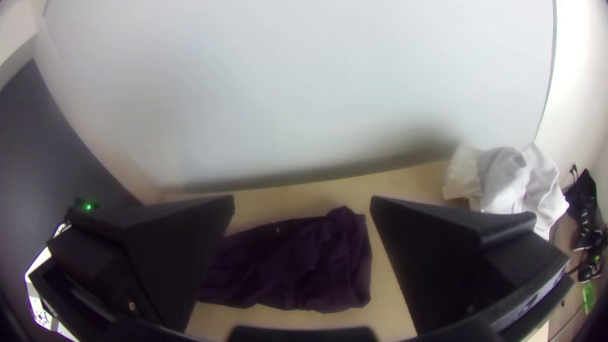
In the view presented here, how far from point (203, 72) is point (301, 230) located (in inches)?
18.59

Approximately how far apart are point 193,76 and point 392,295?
702mm

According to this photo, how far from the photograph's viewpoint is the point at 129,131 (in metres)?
0.762

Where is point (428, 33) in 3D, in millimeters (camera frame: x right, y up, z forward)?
(274, 288, 356)

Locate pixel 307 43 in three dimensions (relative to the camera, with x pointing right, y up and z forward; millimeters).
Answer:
(7, 276, 429)

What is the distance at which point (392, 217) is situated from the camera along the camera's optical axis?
88 millimetres

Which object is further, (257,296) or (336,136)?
(336,136)

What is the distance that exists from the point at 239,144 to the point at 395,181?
0.491 meters

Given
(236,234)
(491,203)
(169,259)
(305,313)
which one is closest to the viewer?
(169,259)

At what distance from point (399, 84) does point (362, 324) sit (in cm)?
52.4

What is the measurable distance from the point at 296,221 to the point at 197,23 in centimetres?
53.0

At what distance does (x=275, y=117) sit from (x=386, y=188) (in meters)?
0.350

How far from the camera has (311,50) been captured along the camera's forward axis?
441 mm

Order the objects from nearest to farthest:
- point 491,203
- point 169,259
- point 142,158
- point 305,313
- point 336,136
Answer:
point 169,259 → point 491,203 → point 305,313 → point 336,136 → point 142,158

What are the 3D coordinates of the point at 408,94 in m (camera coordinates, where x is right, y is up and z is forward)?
(0.263, 0.185, 0.487)

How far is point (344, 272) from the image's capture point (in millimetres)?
357

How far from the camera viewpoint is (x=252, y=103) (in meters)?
0.574

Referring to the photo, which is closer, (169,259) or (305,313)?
(169,259)

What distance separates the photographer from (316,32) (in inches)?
15.98

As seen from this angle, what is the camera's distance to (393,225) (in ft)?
0.288

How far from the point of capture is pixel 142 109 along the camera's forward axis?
644mm

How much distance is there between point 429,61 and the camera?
40.7cm

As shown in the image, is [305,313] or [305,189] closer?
[305,313]
